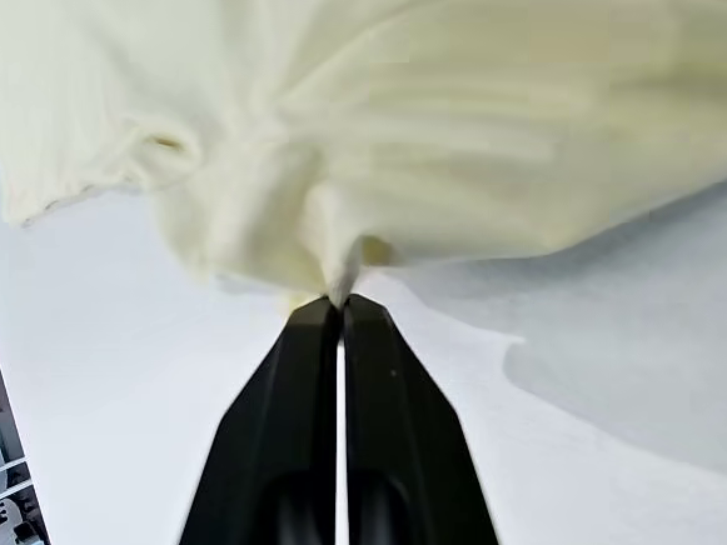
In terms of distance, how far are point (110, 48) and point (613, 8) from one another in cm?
20.3

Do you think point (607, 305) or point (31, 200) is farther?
point (31, 200)

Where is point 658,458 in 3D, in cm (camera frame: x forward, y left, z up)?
(9.5, -7.8, -4.9)

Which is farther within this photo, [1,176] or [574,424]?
[1,176]

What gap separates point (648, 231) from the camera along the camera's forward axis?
90 millimetres

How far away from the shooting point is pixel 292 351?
7.1 centimetres

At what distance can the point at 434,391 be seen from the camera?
0.211 ft

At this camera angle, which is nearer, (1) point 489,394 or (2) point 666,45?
(2) point 666,45

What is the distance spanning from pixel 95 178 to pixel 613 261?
9.84 inches

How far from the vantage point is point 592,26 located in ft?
0.295

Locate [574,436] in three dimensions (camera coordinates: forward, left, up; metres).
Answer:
(0.105, -0.061, -0.047)

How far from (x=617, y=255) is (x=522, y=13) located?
63 millimetres

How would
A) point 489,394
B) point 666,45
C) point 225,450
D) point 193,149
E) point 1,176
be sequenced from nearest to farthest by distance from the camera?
point 225,450 → point 666,45 → point 489,394 → point 193,149 → point 1,176

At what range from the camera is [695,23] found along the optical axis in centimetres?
8.1

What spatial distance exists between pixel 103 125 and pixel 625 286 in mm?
235

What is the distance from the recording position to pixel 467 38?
0.340 feet

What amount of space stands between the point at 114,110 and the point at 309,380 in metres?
0.192

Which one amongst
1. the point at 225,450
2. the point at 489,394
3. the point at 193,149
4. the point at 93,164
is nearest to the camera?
the point at 225,450

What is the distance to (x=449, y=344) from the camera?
11.8 centimetres

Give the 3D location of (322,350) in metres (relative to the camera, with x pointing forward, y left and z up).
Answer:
(0.071, 0.008, -0.015)

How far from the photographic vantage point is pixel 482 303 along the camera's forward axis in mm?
111

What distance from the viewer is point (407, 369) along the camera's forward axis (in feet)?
0.220
